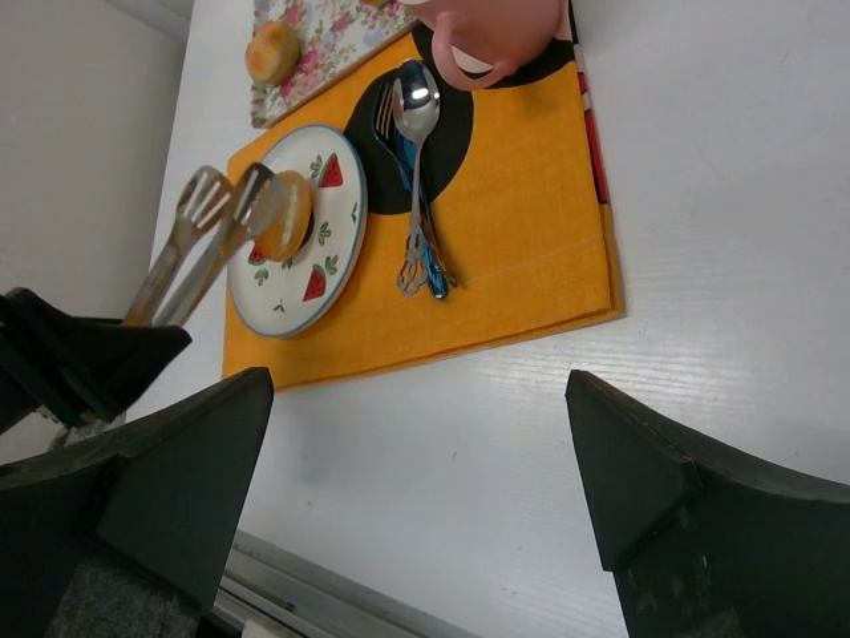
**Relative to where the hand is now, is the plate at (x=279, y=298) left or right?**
Left

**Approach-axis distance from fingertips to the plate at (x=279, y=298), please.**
0.251 meters

